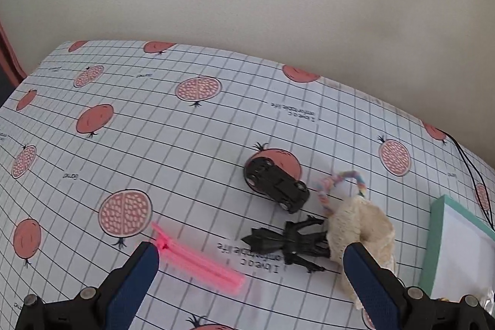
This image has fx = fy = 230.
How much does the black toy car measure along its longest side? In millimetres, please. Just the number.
78
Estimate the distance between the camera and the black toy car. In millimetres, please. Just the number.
254
